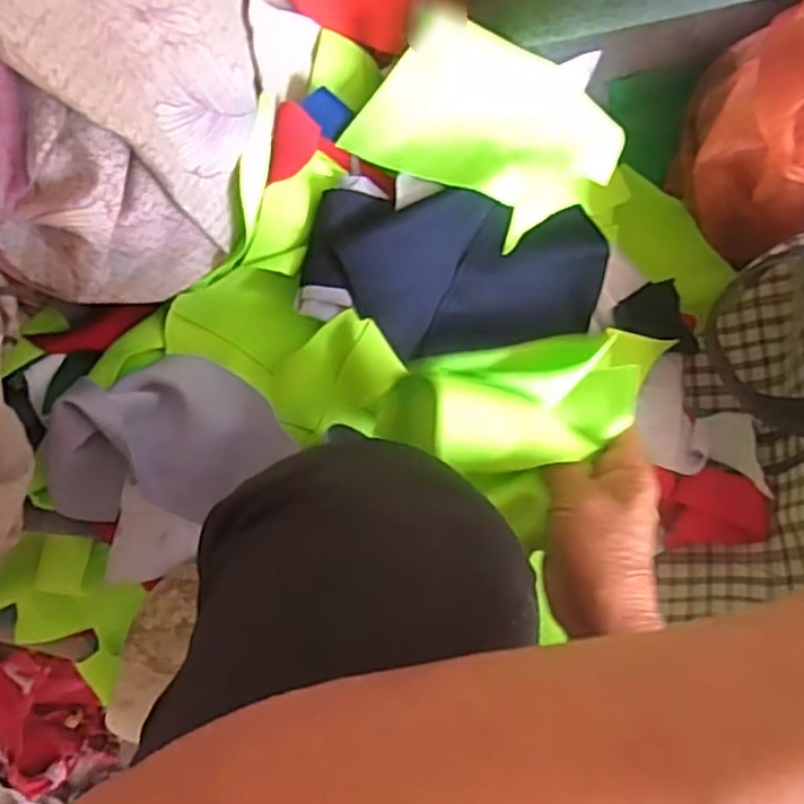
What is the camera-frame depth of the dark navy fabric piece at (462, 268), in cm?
54.9
